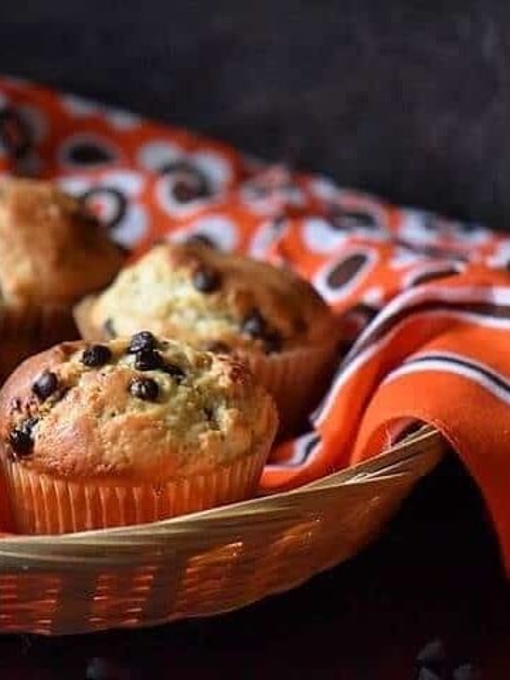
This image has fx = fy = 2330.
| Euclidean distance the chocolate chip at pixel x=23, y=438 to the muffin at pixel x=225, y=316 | 4 inches |
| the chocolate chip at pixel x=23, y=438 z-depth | 23 inches |
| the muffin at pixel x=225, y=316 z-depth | 26 inches |
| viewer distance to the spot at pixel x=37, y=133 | 33 inches |
